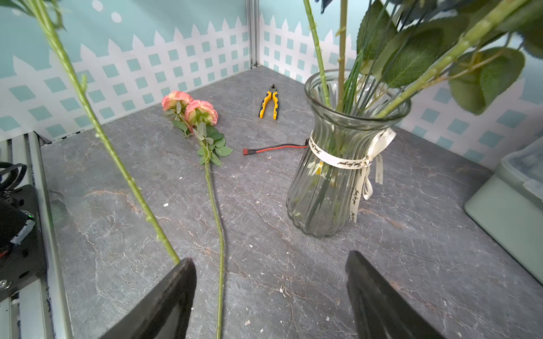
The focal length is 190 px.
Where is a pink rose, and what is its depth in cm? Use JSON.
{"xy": [200, 112], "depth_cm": 47.5}
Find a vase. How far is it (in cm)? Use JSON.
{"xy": [323, 184], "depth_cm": 24.4}
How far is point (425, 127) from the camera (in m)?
0.510
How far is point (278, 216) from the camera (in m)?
0.338
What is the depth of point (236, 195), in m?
0.365
